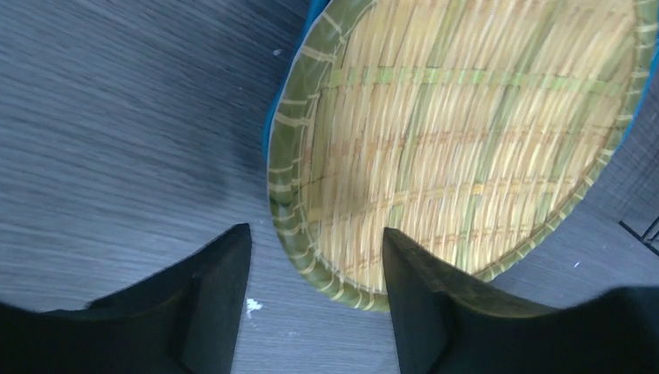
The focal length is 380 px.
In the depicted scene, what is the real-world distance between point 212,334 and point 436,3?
4.76 inches

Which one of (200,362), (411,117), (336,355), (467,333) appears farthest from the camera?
(336,355)

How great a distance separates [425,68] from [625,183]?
238 millimetres

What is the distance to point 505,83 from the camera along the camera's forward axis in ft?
0.53

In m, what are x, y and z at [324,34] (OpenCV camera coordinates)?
(-0.001, -0.043, 0.107)

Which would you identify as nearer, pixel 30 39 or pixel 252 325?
pixel 30 39

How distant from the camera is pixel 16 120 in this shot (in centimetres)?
11.6

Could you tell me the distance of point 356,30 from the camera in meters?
0.12

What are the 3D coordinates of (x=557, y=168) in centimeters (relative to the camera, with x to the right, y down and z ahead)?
(11.6, -1.0, 19.5)

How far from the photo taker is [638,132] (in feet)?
0.84

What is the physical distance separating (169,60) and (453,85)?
0.10m

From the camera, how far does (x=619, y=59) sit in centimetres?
16.6

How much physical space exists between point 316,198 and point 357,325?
13.1 centimetres

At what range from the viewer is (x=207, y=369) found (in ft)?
0.30

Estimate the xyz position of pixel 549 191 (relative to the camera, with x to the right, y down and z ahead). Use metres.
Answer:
(0.115, 0.002, 0.200)

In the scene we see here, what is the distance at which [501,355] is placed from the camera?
54 mm

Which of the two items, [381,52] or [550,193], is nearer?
[381,52]

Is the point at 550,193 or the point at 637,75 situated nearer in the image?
the point at 637,75

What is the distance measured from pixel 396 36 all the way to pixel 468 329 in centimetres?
9.6

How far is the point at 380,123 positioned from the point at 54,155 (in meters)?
0.11

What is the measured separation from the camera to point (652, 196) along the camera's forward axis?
311 millimetres

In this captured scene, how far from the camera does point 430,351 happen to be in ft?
0.27

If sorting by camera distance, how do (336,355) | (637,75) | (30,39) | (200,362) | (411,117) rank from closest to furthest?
1. (200,362)
2. (30,39)
3. (411,117)
4. (637,75)
5. (336,355)
